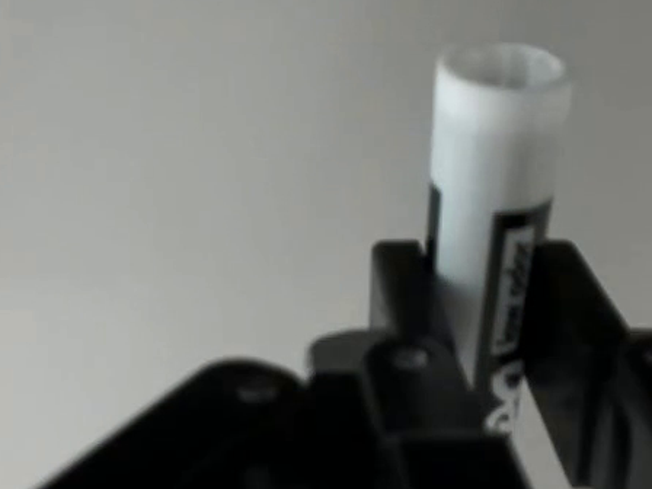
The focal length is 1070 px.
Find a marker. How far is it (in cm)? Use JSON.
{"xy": [505, 86], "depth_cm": 14.3}
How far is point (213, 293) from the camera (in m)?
0.284
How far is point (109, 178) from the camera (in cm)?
30.5
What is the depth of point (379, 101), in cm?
32.5
